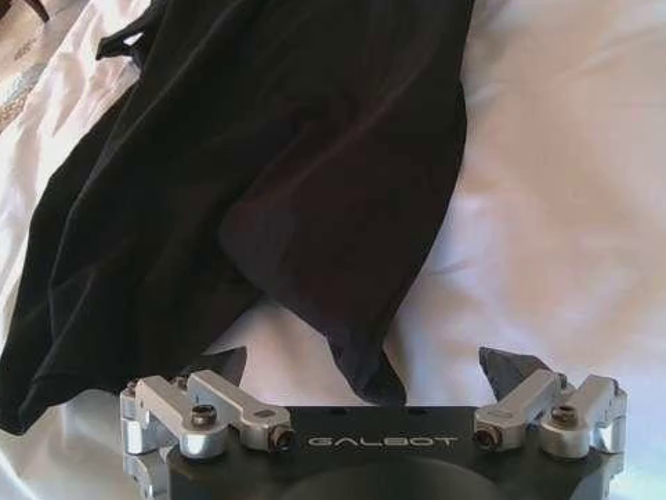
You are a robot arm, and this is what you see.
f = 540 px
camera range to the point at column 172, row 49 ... 50 centimetres
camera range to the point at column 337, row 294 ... 26 centimetres
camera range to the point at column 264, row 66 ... 41 centimetres
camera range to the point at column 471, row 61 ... 34 centimetres
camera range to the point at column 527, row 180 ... 27 centimetres
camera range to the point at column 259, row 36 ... 44 centimetres
